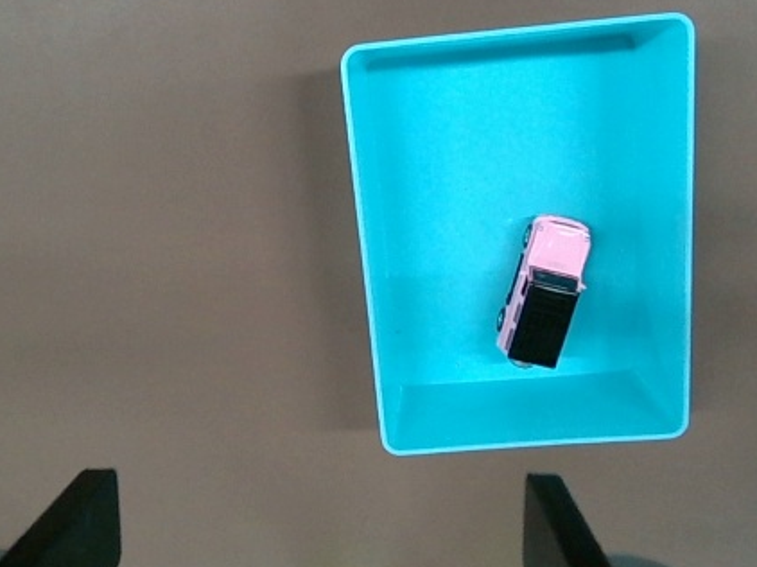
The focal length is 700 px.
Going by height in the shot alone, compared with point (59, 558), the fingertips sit higher.
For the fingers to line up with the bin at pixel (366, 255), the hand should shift 9 mm right.
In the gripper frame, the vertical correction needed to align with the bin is 7 mm up.
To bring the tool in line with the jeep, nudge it right.
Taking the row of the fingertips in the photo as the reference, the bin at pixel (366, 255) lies above it.
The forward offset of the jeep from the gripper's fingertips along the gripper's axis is 393 mm.
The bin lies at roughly 508 mm from the camera.
